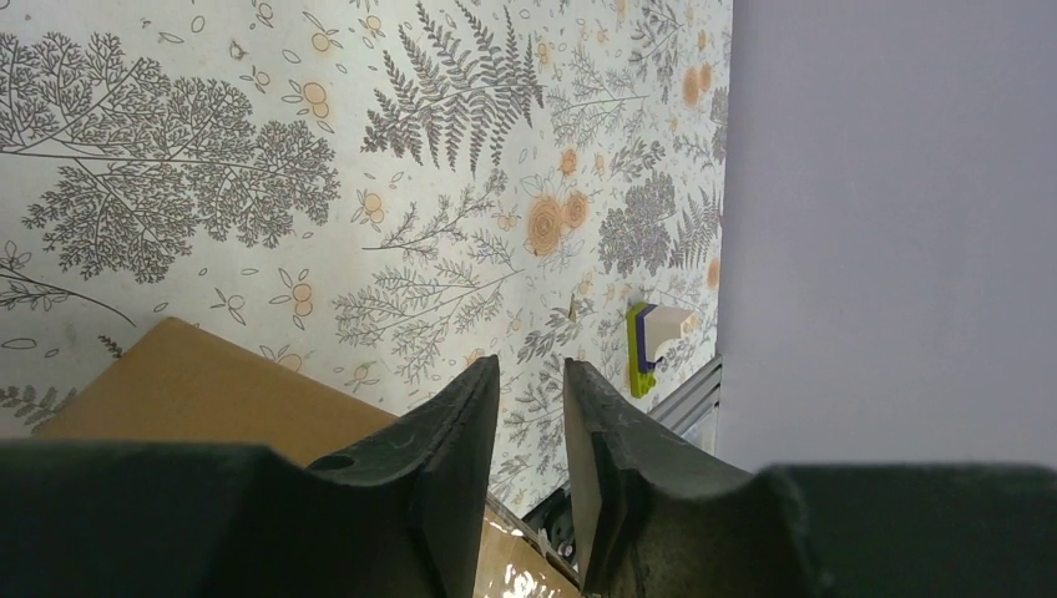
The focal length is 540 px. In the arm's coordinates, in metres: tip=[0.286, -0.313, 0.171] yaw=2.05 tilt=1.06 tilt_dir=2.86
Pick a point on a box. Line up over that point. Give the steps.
Box: pixel (160, 393)
Where the gripper would land: (255, 301)
Gap right in the image ≈ -0.054 m
Gap up in the image ≈ -0.021 m
Image right, in the arm's axes = (cos(yaw), sin(yaw)) = (cos(2.05), sin(2.05)) = (-0.461, 0.887)
Image up, in the arm's axes = (-sin(yaw), cos(yaw)) = (-0.887, -0.461)
Move = gap right · image right + gap up · image up = -0.054 · (-0.461, 0.887) + (-0.021) · (-0.887, -0.461) = (0.044, -0.038) m
Goal = tip + move = (0.286, -0.313) + (0.044, -0.038) = (0.330, -0.351) m
Distance to move = √(0.044² + (-0.038)²) = 0.058 m
Lined up before the move (within 0.02 m)? 0.058 ≥ 0.02, so no
